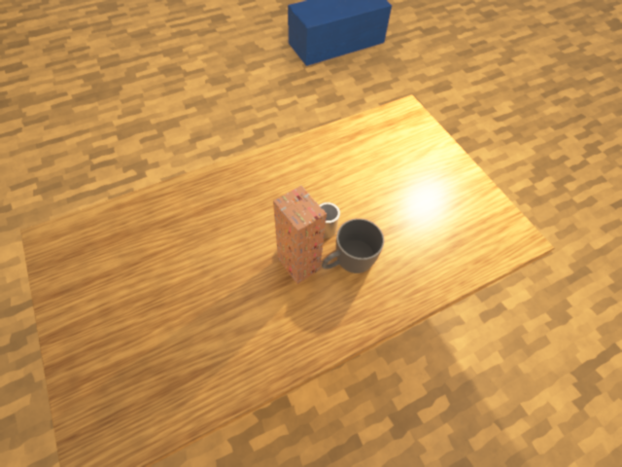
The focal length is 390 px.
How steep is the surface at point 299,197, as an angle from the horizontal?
0°
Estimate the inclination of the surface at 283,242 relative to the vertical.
0°
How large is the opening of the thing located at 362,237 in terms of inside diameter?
9.0 cm
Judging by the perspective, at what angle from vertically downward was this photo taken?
31°
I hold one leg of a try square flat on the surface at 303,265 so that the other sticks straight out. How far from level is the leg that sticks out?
0°
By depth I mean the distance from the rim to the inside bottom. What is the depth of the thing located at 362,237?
7.3 cm
